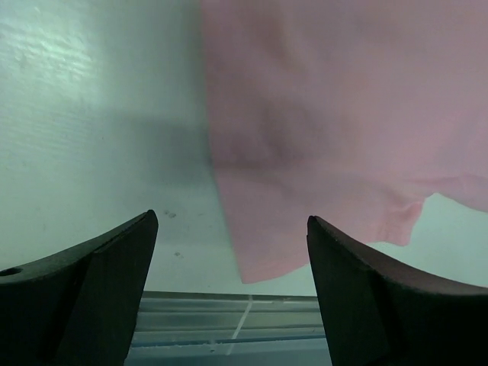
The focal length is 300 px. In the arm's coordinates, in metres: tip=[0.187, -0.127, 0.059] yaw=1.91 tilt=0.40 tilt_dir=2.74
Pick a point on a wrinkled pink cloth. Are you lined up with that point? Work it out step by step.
Wrinkled pink cloth: pixel (348, 104)
Going straight down, the gripper lands at: (211, 167)
Gap right in the image: about 0.089 m
Gap up in the image: about 0.035 m
Image right, in the arm's axes = (cos(yaw), sin(yaw)) = (cos(1.91), sin(1.91)) = (-0.333, 0.943)
Image up, in the arm's axes = (-sin(yaw), cos(yaw)) = (-0.943, -0.333)
Move = gap right * image right + gap up * image up = 0.089 * (-0.333, 0.943) + 0.035 * (-0.943, -0.333) = (-0.063, 0.072) m
Target = tip + move = (0.187, -0.127) + (-0.063, 0.072) = (0.124, -0.055) m
Length of the move = sqrt((-0.063)^2 + 0.072^2) = 0.096 m
Lined up (within 0.02 m)? 0.096 >= 0.02, so no
